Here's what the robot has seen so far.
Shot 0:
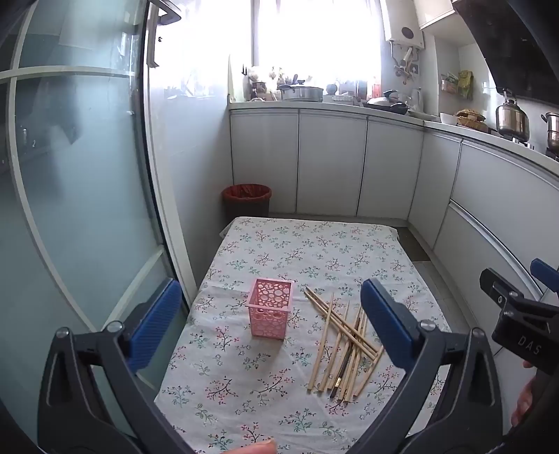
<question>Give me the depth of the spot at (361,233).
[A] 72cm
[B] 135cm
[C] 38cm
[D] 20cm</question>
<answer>[A] 72cm</answer>
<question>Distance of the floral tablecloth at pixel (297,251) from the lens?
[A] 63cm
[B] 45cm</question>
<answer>[A] 63cm</answer>
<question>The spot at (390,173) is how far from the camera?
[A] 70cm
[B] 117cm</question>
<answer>[B] 117cm</answer>
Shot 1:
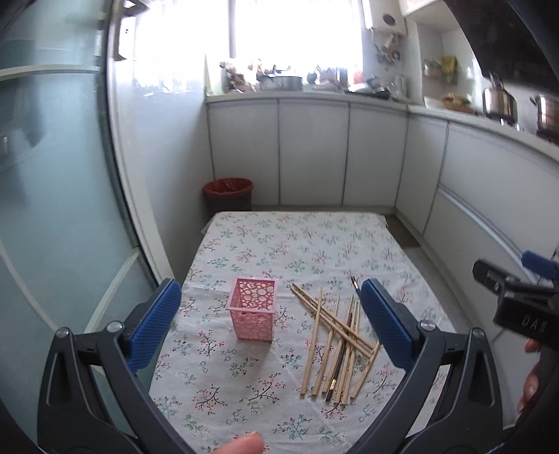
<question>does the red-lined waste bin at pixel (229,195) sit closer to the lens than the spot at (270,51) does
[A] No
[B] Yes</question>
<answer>[B] Yes</answer>
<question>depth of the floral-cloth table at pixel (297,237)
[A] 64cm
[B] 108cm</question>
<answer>[A] 64cm</answer>
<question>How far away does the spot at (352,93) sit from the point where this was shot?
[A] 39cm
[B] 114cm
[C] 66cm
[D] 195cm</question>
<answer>[B] 114cm</answer>
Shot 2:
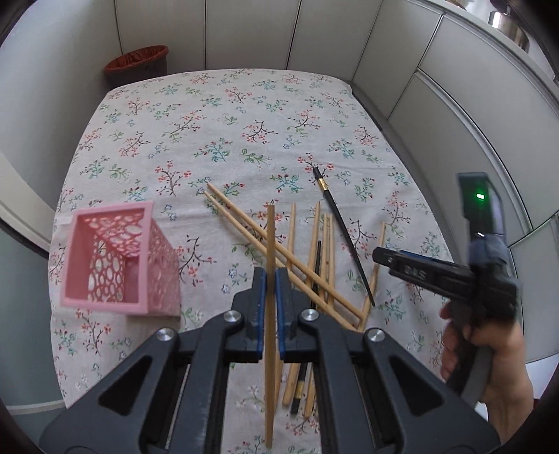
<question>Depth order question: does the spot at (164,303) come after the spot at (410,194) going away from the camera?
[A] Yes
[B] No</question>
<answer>[B] No</answer>
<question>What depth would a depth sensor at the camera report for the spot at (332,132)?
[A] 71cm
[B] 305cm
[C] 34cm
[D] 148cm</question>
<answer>[C] 34cm</answer>
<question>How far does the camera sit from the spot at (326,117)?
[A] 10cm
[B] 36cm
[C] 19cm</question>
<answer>[B] 36cm</answer>
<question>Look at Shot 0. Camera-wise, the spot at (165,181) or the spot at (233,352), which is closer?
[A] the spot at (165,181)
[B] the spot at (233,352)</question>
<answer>[B] the spot at (233,352)</answer>
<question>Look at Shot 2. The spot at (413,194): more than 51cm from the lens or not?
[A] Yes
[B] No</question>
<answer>[B] No</answer>
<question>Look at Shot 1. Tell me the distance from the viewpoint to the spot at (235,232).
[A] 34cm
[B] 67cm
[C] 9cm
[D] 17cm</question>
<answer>[B] 67cm</answer>
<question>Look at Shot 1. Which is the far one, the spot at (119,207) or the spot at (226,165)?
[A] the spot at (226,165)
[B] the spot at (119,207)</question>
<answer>[A] the spot at (226,165)</answer>
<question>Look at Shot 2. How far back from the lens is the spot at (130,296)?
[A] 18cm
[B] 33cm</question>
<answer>[A] 18cm</answer>
